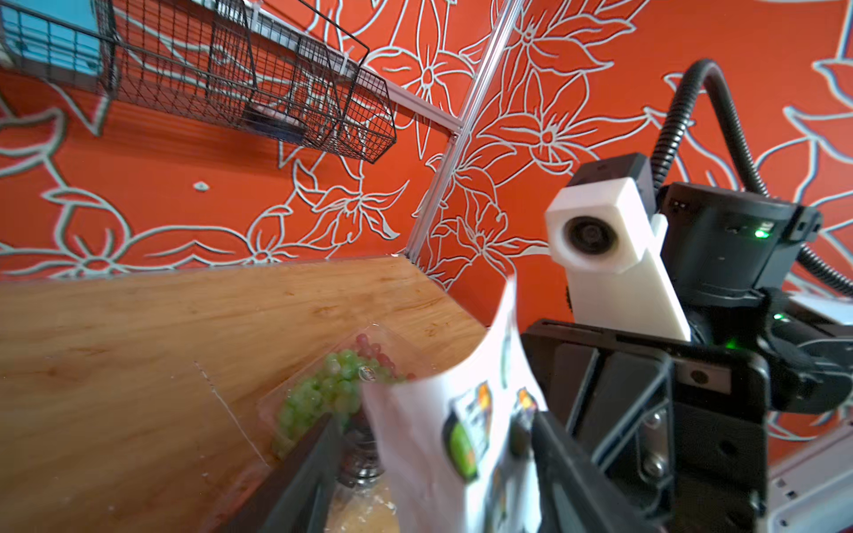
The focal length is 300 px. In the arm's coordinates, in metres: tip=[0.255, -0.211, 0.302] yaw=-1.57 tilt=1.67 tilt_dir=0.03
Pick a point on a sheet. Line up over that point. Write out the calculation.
Sheet: at (429, 439)
Spot straight below the gripper: (432, 426)
Offset right in the picture ~ -0.007 m
Offset up in the picture ~ -0.018 m
Picture right, in the arm's axes = (cos(yaw), sin(yaw)) = (cos(-1.57), sin(-1.57)) = (0.001, -1.000)
Picture up, in the arm's axes = (-sin(yaw), cos(yaw)) = (1.000, 0.001)
Move = offset right * picture right + offset up * picture up = -0.007 * (0.001, -1.000) + (-0.018) * (1.000, 0.001) = (-0.018, 0.007) m
New position = tip + move = (0.255, -0.211) + (-0.018, 0.007) = (0.237, -0.204) m
Distance to move = sqrt((-0.018)**2 + 0.007**2) = 0.019 m
Already lined up (within 0.02 m)? 0.019 < 0.02, so yes
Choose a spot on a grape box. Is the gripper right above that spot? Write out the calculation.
Grape box: at (322, 393)
Spot straight below the gripper: (432, 426)
Offset right in the picture ~ -0.051 m
Offset up in the picture ~ 0.197 m
Picture right, in the arm's axes = (cos(yaw), sin(yaw)) = (cos(-1.57), sin(-1.57)) = (0.001, -1.000)
Picture up, in the arm's axes = (-sin(yaw), cos(yaw)) = (1.000, 0.001)
Move = offset right * picture right + offset up * picture up = -0.051 * (0.001, -1.000) + 0.197 * (1.000, 0.001) = (0.197, 0.051) m
New position = tip + move = (0.255, -0.211) + (0.197, 0.051) = (0.452, -0.160) m
Distance to move = sqrt(0.197**2 + 0.051**2) = 0.203 m
Lined up (within 0.02 m)? 0.203 >= 0.02, so no
